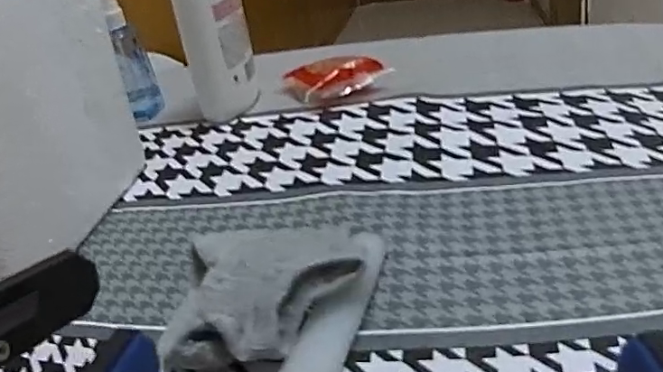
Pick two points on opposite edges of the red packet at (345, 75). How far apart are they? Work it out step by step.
Physical size ≈ 8.5 cm
Opposite edges: (287, 92), (384, 65)
Apparent size = √((384 - 287)² + (92 - 65)²) = 101 px
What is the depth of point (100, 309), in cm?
25.0
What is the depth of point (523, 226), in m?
0.267
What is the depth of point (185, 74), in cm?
57.0
